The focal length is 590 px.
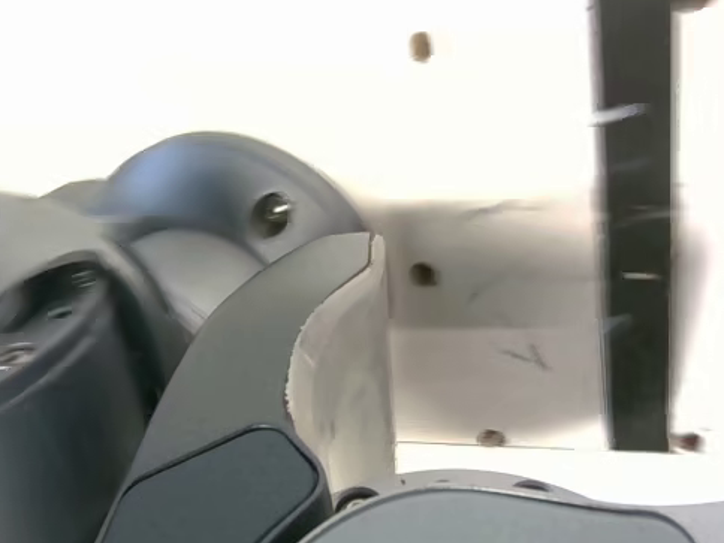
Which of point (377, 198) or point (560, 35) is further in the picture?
point (377, 198)

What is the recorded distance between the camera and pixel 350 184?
17.9 centimetres

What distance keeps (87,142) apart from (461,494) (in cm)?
18.6

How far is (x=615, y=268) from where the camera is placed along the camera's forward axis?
0.168 meters

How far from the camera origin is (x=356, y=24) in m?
0.156

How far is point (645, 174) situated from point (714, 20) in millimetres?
38

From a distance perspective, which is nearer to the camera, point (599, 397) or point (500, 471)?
point (599, 397)

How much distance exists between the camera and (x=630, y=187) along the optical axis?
156 millimetres

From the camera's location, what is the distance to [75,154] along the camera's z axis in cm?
20.3

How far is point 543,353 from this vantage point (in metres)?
0.189

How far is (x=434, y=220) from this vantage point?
0.582 ft

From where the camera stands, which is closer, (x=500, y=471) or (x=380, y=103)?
(x=380, y=103)

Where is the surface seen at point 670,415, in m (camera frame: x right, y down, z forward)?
(0.102, 0.047, 0.187)

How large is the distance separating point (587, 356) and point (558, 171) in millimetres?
63

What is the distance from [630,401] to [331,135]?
5.09 inches

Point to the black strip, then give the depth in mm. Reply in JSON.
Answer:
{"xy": [633, 204], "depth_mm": 158}

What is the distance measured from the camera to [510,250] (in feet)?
0.575

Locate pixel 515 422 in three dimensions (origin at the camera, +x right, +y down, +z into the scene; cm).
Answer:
(5.5, 5.5, 20.7)
